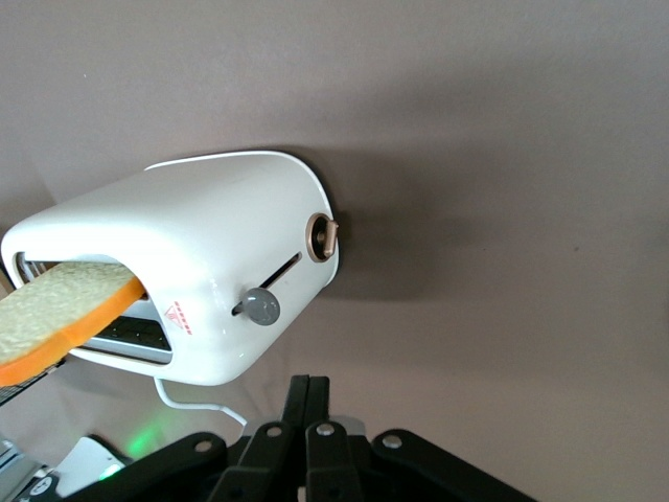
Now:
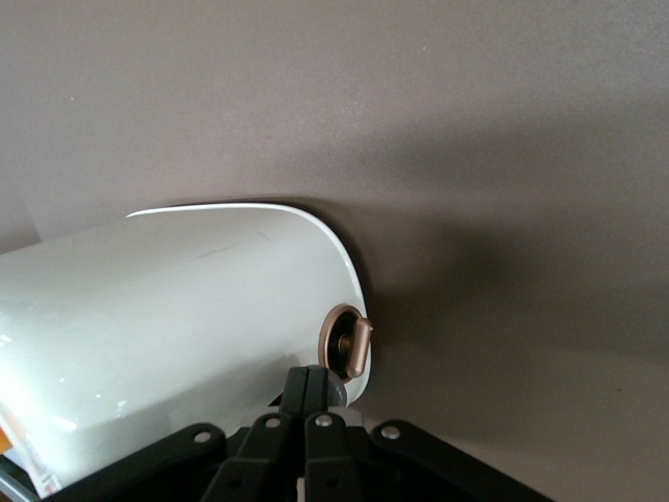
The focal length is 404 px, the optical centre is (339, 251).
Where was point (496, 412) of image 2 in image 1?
[422, 277]
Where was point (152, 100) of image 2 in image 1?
[160, 77]
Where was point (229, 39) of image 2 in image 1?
[222, 31]
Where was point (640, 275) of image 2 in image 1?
[491, 178]
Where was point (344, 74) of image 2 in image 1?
[308, 58]
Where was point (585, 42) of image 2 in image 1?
[450, 41]
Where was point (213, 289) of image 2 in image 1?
[243, 202]
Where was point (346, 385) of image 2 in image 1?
[325, 266]
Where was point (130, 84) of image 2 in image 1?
[139, 64]
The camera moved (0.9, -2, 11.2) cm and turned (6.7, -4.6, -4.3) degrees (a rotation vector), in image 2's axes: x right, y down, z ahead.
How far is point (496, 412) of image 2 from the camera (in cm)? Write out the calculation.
In image 1: (422, 277)
Lens distortion: small
Without the rotation = (422, 277) rotated by (-6.7, 4.6, 4.3) degrees = (454, 334)
Parallax in y = 334 - 412 = -78 px
Pixels from centre = 334 - 251 = 83 px
Depth = (focal length * move down - pixels from centre * move ahead) / parallax = (404 * (-2) - 83 * 11.2) / (-78) = (-808 - 929.6) / (-78) = -1737.6 / (-78) = 22.3 cm
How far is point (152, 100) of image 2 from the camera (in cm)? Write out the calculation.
In image 1: (160, 77)
Lens distortion: small
Without the rotation = (160, 77) rotated by (-6.7, 4.6, 4.3) degrees = (215, 124)
Parallax in x = 215 - 152 = 63 px
Pixels from centre = 215 - 339 = -124 px
Depth = (focal length * move right - pixels from centre * move ahead) / parallax = (404 * 0.9 - (-124) * 11.2) / 63 = (363.6 - (-1388.8)) / 63 = 1752.4 / 63 = 27.8 cm
